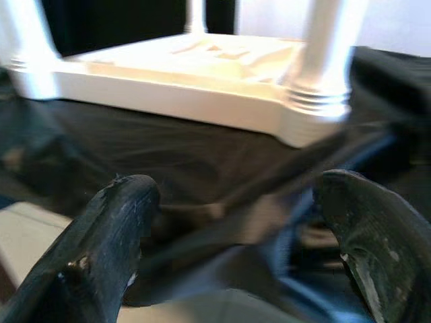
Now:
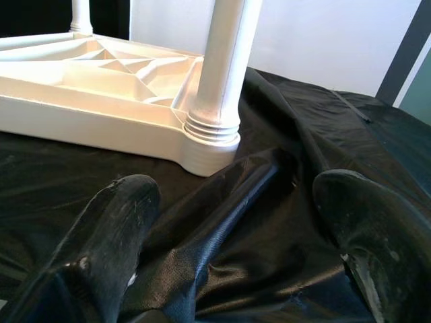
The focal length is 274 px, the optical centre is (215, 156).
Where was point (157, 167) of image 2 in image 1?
[257, 140]
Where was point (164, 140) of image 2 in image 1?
[264, 114]
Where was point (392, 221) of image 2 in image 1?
on the gripper
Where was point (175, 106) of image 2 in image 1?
[277, 84]
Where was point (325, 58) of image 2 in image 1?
out of view
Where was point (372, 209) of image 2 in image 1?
on the gripper
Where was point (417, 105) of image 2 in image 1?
out of view
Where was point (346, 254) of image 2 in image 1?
on the gripper
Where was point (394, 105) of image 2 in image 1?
out of view
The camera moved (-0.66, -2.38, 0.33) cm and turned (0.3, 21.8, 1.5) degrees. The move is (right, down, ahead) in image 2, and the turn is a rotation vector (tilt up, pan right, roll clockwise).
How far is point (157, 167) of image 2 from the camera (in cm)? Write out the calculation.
Same point in image 1: (257, 140)
Lens distortion: small
Corrected for the turn = (257, 140) rotated by (-0.3, -21.8, -1.5) degrees = (151, 142)
Shift in y = 142 - 167 = -25 px
Pixels from centre = 142 - 156 = -14 px
Depth = (focal length * move down - pixels from centre * move ahead) / shift = (274 * (-2.38) - (-14) * 0.33) / (-25) = (-652.12 - (-4.62)) / (-25) = -647.5 / (-25) = 25.9 cm
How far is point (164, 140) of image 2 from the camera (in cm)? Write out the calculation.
Same point in image 1: (264, 114)
Lens distortion: small
Corrected for the turn = (264, 114) rotated by (-0.3, -21.8, -1.5) degrees = (157, 115)
Shift in y = 115 - 140 = -25 px
Pixels from centre = 115 - 156 = -41 px
Depth = (focal length * move down - pixels from centre * move ahead) / shift = (274 * (-2.38) - (-41) * 0.33) / (-25) = (-652.12 - (-13.53)) / (-25) = -638.59 / (-25) = 25.5 cm
